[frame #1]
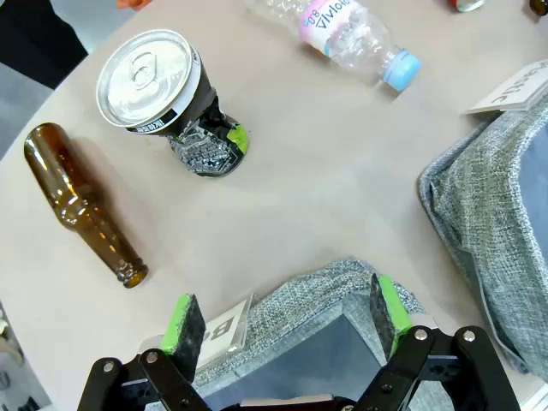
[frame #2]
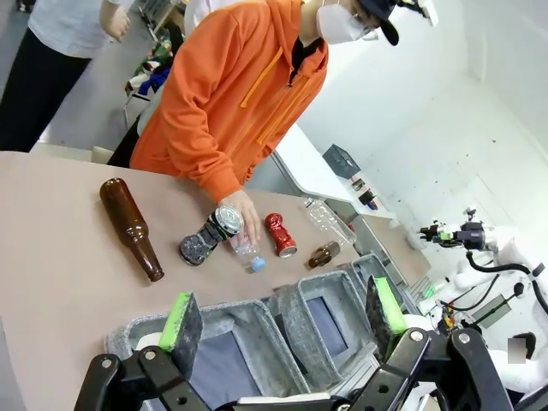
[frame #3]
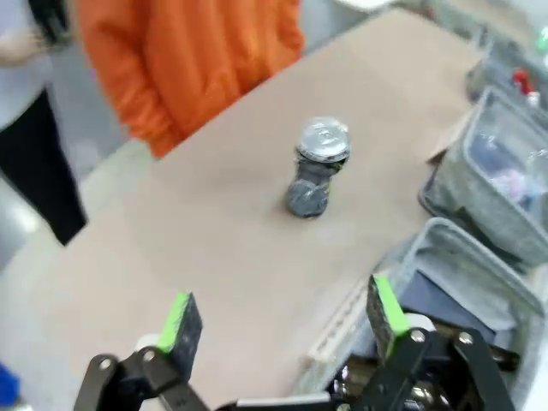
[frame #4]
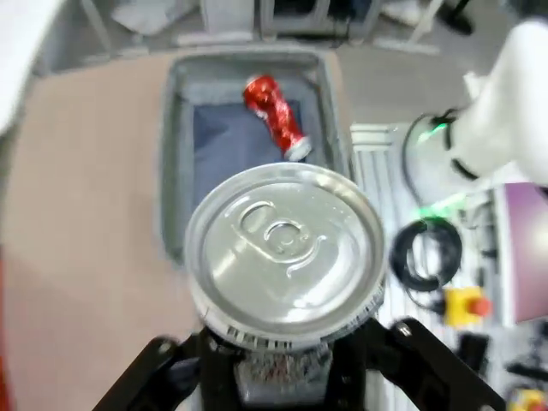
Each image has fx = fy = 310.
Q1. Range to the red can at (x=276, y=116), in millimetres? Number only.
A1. 412

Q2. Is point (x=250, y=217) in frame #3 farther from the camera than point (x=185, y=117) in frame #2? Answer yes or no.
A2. no

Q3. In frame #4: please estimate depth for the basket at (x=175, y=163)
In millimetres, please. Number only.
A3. 411

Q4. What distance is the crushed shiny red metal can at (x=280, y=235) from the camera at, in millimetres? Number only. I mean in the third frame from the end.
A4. 829

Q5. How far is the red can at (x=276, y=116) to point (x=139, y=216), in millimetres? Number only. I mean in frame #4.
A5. 238

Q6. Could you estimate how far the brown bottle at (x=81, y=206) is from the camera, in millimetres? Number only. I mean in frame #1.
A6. 227

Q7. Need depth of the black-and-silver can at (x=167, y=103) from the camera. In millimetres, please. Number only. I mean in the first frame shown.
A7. 126

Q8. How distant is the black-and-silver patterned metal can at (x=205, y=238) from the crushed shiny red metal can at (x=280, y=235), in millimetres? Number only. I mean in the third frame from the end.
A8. 312

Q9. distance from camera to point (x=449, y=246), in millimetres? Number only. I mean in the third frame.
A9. 341

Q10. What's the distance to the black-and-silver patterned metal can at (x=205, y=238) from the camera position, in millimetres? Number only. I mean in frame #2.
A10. 549

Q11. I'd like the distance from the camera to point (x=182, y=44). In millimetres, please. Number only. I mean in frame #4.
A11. 1435

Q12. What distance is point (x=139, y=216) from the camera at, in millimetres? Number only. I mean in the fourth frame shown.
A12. 410

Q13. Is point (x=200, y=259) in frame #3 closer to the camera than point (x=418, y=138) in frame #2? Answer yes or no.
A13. yes

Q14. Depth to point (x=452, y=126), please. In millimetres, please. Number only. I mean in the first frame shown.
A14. 232

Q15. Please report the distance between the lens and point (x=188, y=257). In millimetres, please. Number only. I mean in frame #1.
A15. 252

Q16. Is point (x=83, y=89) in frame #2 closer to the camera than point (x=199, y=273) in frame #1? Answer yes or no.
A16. no

